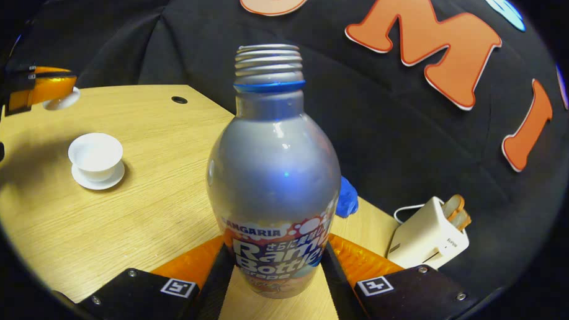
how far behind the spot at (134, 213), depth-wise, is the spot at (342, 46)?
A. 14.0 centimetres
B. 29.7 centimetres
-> A. 14.0 centimetres
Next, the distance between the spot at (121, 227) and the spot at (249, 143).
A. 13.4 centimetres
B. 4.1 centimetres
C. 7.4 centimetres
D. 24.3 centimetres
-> D. 24.3 centimetres
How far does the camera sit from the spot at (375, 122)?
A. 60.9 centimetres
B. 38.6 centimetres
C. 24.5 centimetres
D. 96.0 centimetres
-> B. 38.6 centimetres
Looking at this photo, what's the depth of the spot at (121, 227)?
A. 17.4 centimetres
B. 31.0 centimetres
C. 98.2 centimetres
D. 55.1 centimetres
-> A. 17.4 centimetres
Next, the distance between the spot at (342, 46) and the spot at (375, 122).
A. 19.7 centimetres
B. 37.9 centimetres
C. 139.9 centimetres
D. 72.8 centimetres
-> A. 19.7 centimetres
